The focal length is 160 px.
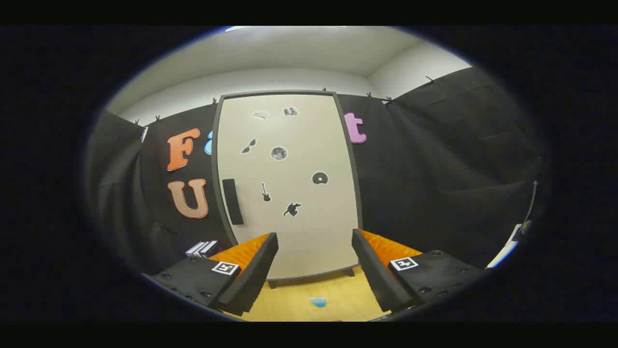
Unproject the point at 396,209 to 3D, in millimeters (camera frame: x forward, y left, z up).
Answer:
(1088, -649, -259)

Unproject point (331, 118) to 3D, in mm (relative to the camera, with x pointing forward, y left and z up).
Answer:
(454, -58, 219)

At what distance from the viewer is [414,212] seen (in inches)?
42.26

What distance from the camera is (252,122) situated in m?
0.391

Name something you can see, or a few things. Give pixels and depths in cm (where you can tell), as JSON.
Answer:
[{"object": "black rectangular handle", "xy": [232, 201], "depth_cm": 35.7}, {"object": "light wooden desk", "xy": [289, 304]}]

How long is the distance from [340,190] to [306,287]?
484 millimetres

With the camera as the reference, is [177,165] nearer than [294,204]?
No

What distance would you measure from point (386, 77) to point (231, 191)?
9.569 feet

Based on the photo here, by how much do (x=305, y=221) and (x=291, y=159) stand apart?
0.651 feet

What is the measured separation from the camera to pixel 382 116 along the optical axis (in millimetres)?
1159

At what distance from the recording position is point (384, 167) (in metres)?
1.089

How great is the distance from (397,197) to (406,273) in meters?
1.192

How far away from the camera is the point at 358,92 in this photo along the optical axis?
7.054 ft

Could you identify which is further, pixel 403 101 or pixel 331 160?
pixel 403 101

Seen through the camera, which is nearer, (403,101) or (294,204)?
(294,204)

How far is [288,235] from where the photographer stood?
419mm

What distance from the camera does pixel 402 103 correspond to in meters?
1.099

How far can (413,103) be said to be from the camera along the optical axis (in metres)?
0.977
